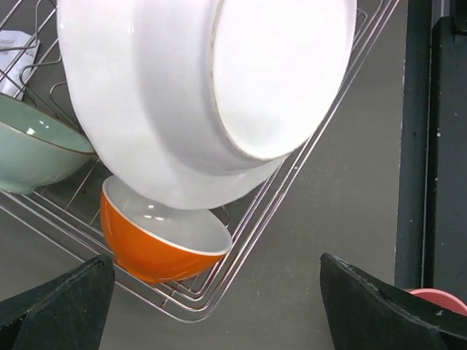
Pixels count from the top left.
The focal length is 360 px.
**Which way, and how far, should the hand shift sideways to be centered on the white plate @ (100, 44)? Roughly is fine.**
About 2 inches to the left, I think.

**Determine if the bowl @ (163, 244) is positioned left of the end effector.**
yes

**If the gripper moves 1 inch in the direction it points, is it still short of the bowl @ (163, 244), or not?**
yes

